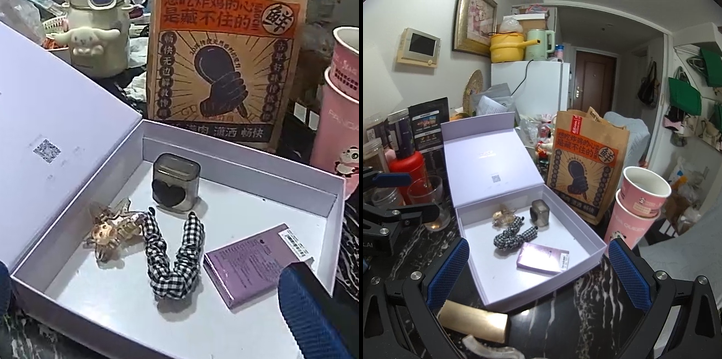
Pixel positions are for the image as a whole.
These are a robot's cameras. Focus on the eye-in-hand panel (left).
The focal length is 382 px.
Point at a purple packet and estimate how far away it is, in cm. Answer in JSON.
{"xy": [251, 264], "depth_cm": 30.7}
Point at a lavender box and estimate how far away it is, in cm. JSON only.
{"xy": [323, 202], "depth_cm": 35.3}
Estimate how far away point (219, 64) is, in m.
0.37
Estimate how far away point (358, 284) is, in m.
0.30
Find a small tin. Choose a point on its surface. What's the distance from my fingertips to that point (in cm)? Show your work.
Where the fingertips would meet: pixel (140, 258), depth ~ 13.1 cm
Small tin: pixel (175, 183), depth ~ 35.6 cm
Ahead = object depth - fingertip depth = 35.6 - 13.1 = 22.5 cm
Right of the fingertips ~ 3.3 cm
Down from the fingertips ~ -1.2 cm
Distance = sqrt(ahead**2 + right**2 + down**2) = sqrt(22.5**2 + 3.3**2 + (-1.2)**2) = 22.8 cm
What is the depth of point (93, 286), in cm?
31.1
